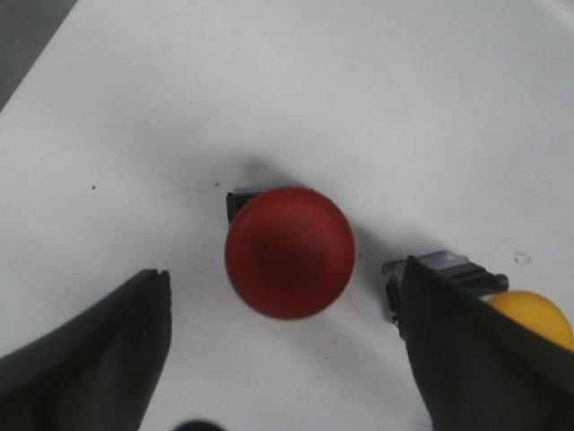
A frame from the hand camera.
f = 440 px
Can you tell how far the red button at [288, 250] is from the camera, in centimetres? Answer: 12.7
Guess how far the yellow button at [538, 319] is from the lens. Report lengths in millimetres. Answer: 138
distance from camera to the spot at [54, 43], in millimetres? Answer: 187
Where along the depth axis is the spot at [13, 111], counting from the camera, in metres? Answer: 0.186
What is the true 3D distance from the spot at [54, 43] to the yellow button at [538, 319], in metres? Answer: 0.210
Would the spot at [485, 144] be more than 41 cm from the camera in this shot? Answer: No.
